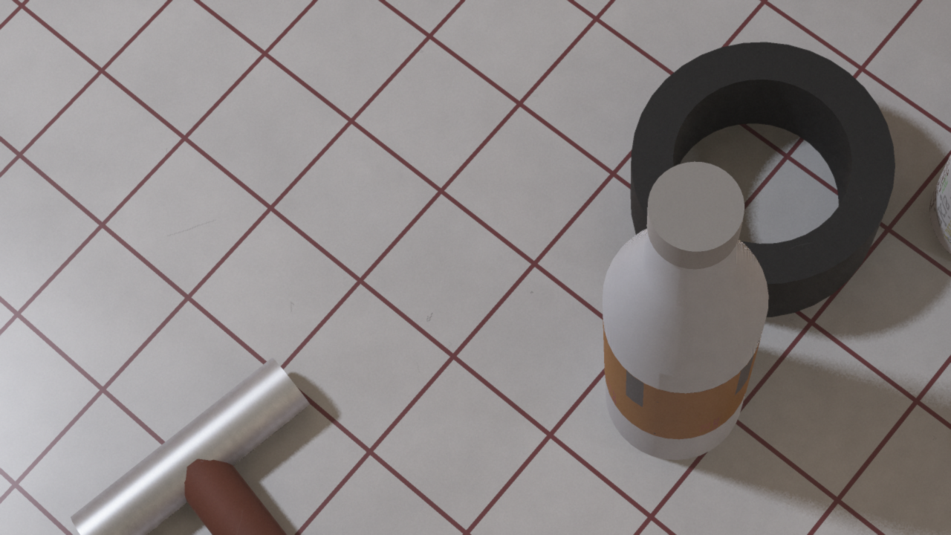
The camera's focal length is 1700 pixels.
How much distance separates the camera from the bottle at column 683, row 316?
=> 58.2 cm
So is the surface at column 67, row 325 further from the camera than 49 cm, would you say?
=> Yes
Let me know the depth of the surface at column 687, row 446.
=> 71.7 cm
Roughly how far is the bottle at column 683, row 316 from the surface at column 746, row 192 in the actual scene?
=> 20.8 cm
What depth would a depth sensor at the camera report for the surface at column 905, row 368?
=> 74.5 cm
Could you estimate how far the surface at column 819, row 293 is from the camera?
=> 74.2 cm
